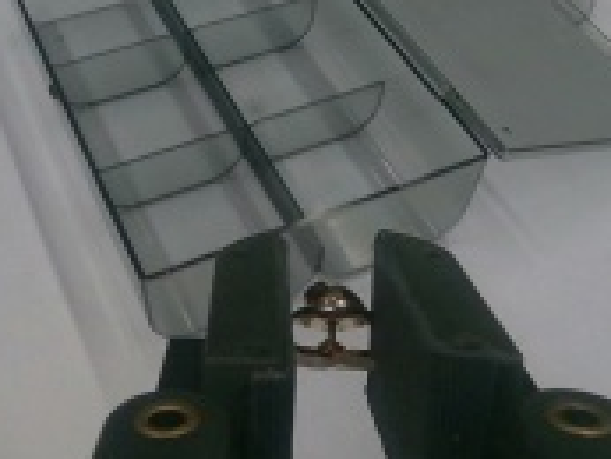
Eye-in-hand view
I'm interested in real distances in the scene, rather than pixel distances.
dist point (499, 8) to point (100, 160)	20.7 centimeters
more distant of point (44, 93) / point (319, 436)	Point (44, 93)
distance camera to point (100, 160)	30.5 centimeters
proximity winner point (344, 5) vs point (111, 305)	Point (111, 305)
